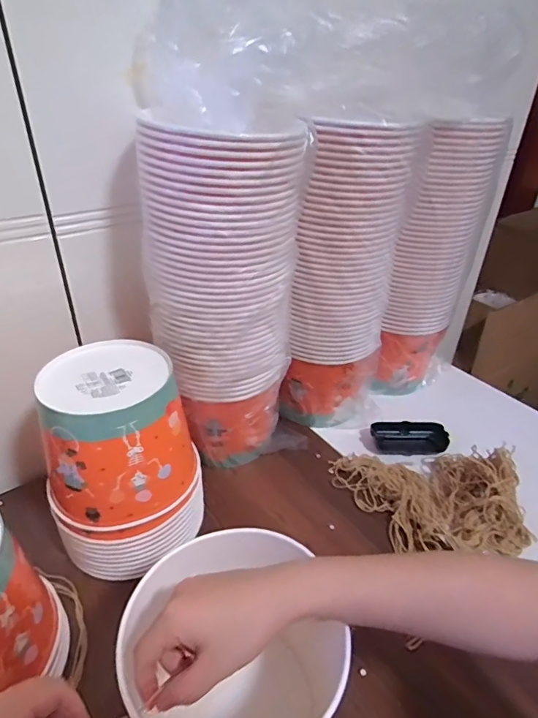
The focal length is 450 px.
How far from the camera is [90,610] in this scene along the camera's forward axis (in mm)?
476

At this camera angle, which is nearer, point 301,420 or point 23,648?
point 23,648

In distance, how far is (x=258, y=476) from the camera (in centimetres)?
62.9

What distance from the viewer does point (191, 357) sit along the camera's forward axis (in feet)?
1.710

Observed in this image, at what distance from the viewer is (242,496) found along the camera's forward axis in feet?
1.979

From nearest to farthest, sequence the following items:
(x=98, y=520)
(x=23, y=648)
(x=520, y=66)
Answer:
(x=23, y=648) → (x=98, y=520) → (x=520, y=66)

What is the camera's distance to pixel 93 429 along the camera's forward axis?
405 millimetres

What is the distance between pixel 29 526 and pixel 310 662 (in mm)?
369

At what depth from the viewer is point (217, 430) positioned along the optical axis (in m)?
0.586

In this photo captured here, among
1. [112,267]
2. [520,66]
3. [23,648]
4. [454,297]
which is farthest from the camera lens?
[520,66]

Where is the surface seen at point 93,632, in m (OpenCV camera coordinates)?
(-0.177, 0.276, 0.457)

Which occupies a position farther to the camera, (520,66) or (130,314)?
(520,66)

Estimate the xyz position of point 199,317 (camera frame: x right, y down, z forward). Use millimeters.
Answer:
(-75, -45, 492)

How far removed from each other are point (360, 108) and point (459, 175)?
0.648 feet

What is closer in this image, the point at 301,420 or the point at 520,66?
the point at 301,420

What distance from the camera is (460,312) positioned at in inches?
47.02

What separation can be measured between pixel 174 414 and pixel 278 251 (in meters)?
0.201

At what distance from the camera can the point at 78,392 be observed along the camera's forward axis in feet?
1.444

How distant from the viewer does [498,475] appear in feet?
1.842

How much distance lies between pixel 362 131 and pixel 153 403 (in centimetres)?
34.9

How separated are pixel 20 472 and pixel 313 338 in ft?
1.443

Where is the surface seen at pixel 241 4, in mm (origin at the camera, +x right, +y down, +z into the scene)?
(-27, -352, 451)

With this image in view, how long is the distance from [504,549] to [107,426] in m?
0.478
